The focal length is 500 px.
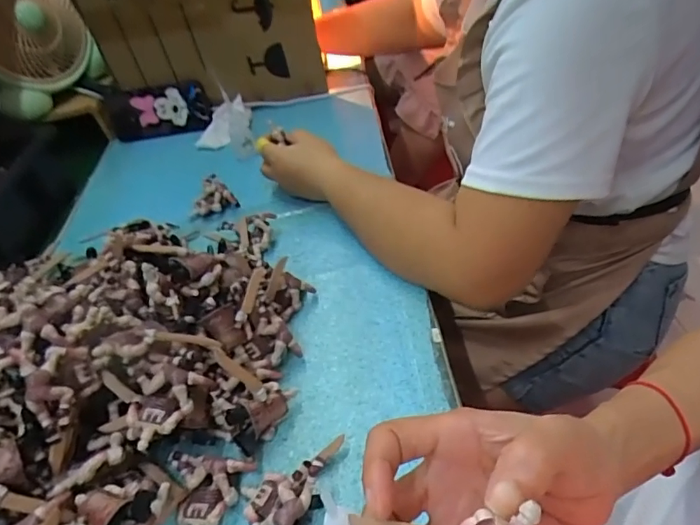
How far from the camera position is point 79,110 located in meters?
0.804

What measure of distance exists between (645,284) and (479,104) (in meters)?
0.310

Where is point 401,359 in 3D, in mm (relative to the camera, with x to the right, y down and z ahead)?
(45, 84, 433)

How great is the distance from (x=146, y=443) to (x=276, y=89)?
61.8cm

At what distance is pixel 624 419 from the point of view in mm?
250

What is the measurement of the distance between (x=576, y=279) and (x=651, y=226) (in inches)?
4.07

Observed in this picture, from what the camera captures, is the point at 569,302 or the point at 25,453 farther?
the point at 569,302

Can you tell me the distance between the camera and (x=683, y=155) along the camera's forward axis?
489 millimetres

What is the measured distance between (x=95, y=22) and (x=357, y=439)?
2.219 feet

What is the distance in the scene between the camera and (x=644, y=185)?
50.1 centimetres

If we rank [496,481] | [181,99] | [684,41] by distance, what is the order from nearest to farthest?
[496,481] → [684,41] → [181,99]

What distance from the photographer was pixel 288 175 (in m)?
0.598

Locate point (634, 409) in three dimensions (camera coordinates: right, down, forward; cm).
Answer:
(15.6, 8.1, 26.1)

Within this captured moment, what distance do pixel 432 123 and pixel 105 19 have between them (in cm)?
75.8

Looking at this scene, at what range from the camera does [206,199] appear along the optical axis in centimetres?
63.3

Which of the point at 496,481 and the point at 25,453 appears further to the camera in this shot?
the point at 25,453

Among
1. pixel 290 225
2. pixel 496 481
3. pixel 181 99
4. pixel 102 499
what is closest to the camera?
pixel 496 481

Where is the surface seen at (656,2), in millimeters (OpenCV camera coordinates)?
(237, -201, 367)

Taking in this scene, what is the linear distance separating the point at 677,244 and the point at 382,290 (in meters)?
0.377

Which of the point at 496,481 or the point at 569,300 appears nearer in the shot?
the point at 496,481

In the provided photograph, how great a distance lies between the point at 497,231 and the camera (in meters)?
0.418

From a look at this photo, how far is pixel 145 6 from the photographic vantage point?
0.689 meters

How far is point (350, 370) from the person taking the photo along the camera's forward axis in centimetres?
43.5
